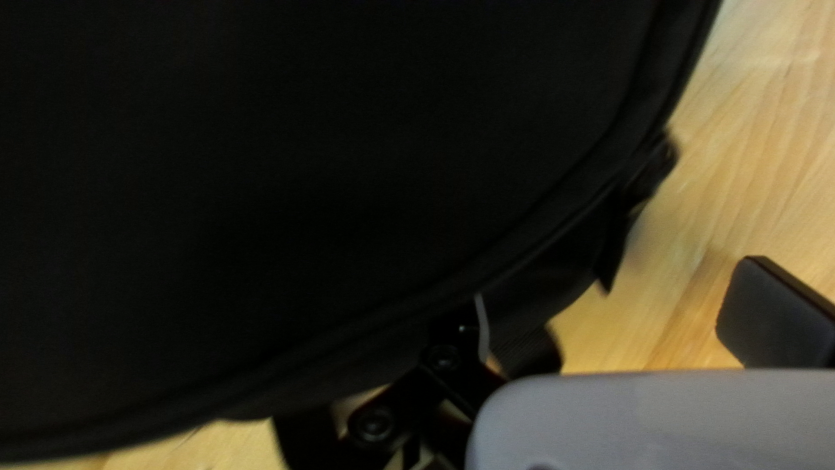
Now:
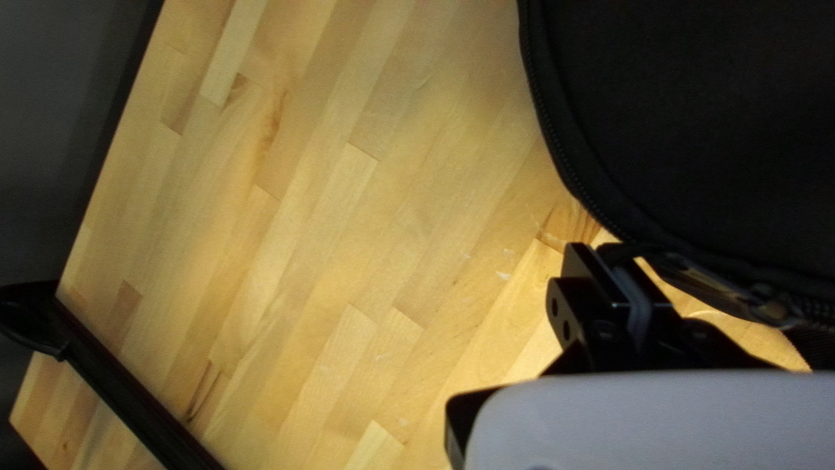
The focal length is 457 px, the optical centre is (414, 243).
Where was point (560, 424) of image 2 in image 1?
on the gripper
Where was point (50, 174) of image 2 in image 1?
out of view
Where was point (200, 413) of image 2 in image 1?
out of view
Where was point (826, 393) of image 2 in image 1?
on the gripper
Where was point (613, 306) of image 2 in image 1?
on the gripper
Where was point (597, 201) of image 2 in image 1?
moved
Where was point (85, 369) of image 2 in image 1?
out of view
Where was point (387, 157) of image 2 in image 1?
out of view
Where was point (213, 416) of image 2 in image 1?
out of view
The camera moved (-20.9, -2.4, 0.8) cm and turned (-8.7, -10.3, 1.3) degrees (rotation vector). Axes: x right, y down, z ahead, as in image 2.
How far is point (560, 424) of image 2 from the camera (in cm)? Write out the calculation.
Match in image 1: it moves with the camera, so can't triangulate
Depth by eye ≈ 7.3 cm
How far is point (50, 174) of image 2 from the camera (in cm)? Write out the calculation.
Match in image 1: out of view, so can't triangulate
Depth by eye ≈ 51.3 cm
